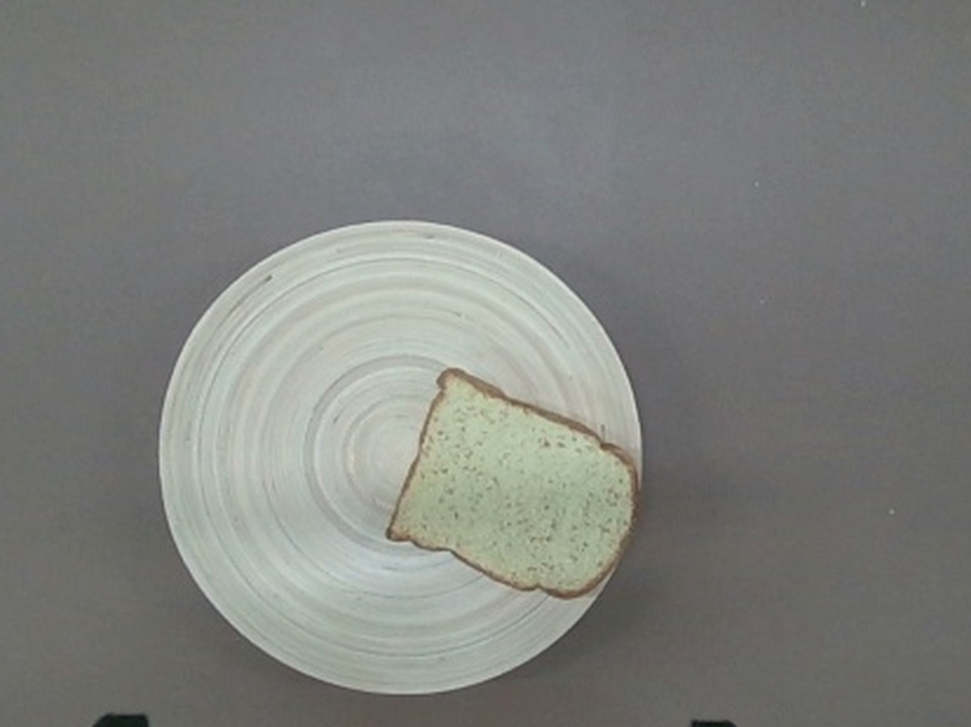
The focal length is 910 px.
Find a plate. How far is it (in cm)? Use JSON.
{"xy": [303, 383], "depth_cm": 57.7}
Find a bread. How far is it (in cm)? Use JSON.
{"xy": [517, 491], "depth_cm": 55.8}
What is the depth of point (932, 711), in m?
0.62
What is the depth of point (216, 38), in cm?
56.6
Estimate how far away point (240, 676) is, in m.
0.62
